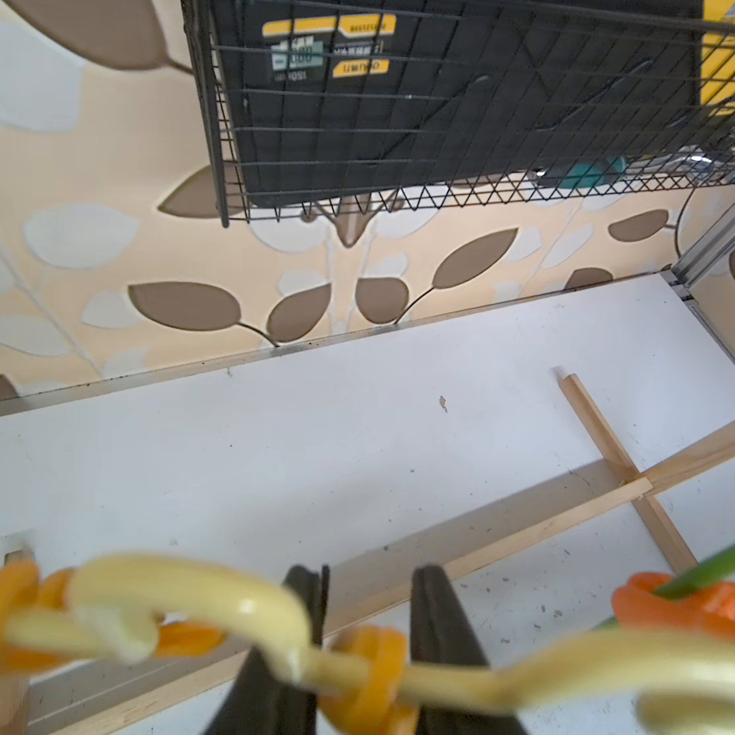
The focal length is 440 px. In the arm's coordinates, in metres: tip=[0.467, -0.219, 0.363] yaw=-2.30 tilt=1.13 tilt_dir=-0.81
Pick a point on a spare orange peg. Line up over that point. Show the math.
Spare orange peg: pixel (386, 709)
Spot straight below the gripper: (303, 671)
Gap right in the picture ≈ 0.000 m
Gap up in the picture ≈ -0.019 m
Picture right, in the arm's axes = (cos(yaw), sin(yaw)) = (cos(-2.30), sin(-2.30)) = (-0.666, -0.746)
Picture up, in the arm's axes = (-sin(yaw), cos(yaw)) = (0.746, -0.666)
Move = gap right × picture right + gap up × picture up = 0.000 × (-0.666, -0.746) + (-0.019) × (0.746, -0.666) = (-0.014, 0.013) m
Target = tip + move = (0.467, -0.219) + (-0.014, 0.013) = (0.453, -0.206) m
Length of the move = √((-0.014)² + 0.013²) = 0.019 m
Lined up already (within 0.02 m)? 0.019 < 0.02, so yes
